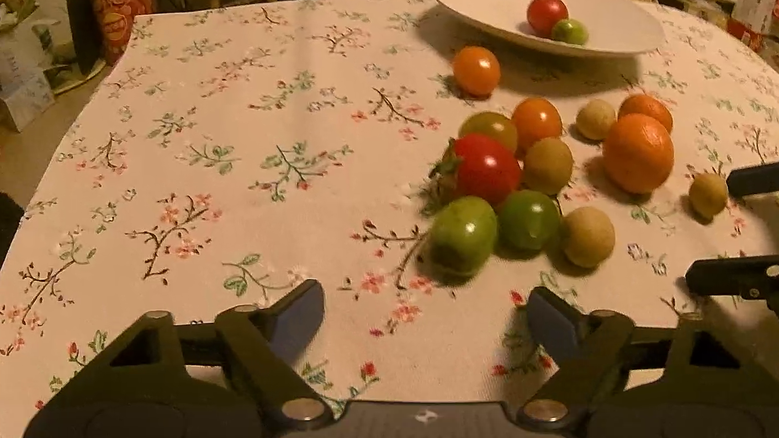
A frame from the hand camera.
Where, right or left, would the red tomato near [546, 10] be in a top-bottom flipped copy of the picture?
right

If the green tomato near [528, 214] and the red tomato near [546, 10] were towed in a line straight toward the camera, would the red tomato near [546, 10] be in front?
no

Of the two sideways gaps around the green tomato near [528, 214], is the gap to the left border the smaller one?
no

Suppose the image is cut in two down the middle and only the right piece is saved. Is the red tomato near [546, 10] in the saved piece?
yes

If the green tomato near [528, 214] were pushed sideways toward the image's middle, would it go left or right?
left

